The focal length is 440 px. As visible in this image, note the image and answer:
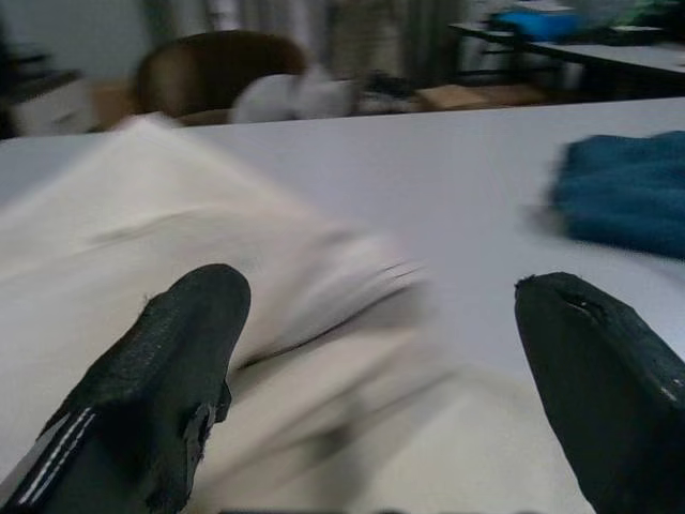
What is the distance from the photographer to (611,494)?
0.225 ft

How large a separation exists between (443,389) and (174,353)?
0.546ft

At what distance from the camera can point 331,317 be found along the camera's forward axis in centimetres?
18.5

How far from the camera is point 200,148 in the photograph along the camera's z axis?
31.8cm

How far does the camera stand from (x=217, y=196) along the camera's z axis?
0.28m

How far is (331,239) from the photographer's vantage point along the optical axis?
0.22 metres

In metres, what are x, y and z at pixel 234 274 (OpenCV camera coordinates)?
(-0.025, 0.004, 0.098)

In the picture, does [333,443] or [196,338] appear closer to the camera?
[196,338]

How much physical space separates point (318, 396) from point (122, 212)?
0.572ft

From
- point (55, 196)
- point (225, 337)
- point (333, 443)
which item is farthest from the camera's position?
point (55, 196)

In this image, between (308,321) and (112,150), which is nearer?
(308,321)

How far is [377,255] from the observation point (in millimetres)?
212

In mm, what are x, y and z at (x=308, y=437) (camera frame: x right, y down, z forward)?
(-14, 71, 171)

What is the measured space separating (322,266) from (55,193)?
17.4 cm

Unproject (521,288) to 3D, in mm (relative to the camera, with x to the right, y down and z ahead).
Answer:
(40, 7, 99)

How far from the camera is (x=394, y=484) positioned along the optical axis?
0.547ft

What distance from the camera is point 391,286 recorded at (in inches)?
7.76

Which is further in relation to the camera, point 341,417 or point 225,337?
point 341,417

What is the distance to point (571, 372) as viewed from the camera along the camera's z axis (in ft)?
0.26

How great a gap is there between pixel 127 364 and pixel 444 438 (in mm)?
155

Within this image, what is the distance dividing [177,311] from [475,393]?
0.551ft

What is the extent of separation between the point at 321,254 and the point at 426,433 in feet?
0.30

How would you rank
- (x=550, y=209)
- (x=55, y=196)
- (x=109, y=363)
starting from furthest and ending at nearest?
(x=550, y=209), (x=55, y=196), (x=109, y=363)
